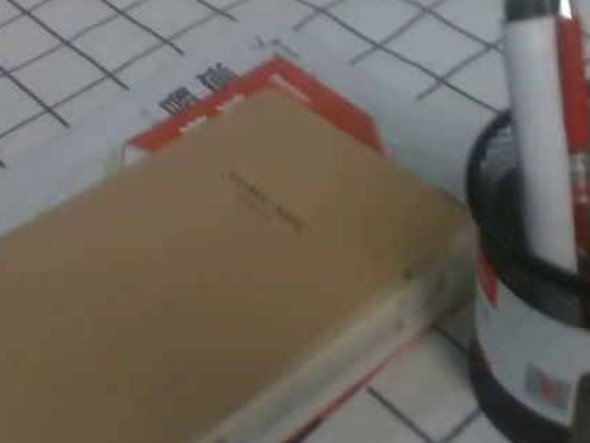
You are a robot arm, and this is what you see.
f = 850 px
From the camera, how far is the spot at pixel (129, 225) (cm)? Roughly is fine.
~36 cm.
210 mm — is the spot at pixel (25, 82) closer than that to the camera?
No.
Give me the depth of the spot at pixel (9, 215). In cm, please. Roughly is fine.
~40 cm.
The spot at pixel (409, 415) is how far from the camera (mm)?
~317 mm.
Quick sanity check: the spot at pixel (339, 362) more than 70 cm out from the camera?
No.
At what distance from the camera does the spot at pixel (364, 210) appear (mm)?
~345 mm.
